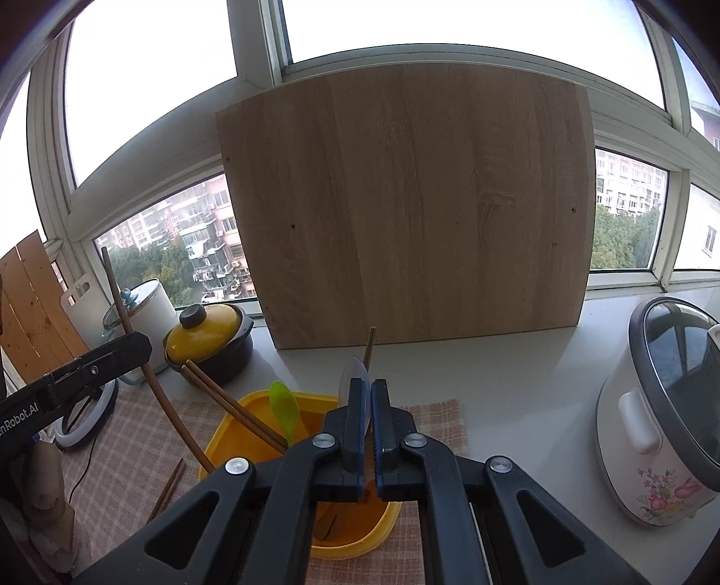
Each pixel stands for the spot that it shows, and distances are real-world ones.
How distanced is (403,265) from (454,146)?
0.179 m

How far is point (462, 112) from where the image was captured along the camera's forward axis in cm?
26.1

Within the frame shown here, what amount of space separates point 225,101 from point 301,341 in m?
0.420

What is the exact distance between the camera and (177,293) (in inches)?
23.31

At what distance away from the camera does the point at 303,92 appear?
10.40 inches

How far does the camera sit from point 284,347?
0.469 m

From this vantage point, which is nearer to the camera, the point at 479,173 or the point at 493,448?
the point at 493,448

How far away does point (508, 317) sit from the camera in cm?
39.8

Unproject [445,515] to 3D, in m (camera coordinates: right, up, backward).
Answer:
(0.019, -0.046, -0.048)

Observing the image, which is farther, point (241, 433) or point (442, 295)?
point (442, 295)

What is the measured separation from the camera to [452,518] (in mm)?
47

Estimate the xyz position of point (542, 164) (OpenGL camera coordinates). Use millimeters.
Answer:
(243, 201, -276)

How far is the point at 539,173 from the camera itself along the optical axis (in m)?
0.284

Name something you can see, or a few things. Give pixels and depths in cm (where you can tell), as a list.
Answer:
- yellow holder (234, 432): 19.5 cm
- wooden board (414, 207): 33.3 cm
- green spoon (284, 405): 20.2 cm
- clear plastic spoon (356, 369)
- rice cooker (666, 405)

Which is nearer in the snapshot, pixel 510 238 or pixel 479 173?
pixel 479 173

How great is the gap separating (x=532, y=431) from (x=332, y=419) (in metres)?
0.299

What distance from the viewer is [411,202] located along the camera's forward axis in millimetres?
330

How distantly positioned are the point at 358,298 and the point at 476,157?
260 millimetres
